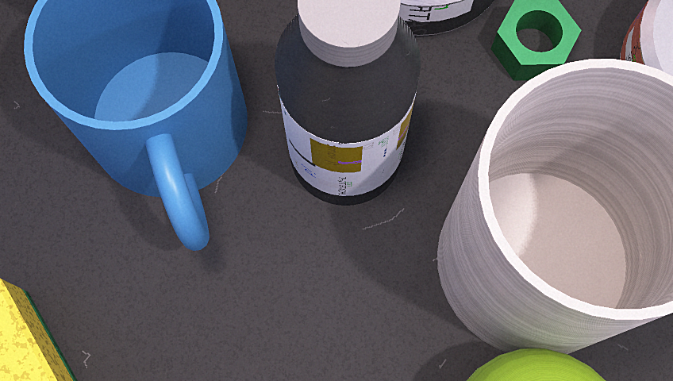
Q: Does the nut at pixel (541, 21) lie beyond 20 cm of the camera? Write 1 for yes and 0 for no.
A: 1
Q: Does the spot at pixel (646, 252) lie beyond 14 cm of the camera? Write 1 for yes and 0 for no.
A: 1
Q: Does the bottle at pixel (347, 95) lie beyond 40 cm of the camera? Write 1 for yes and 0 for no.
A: 0
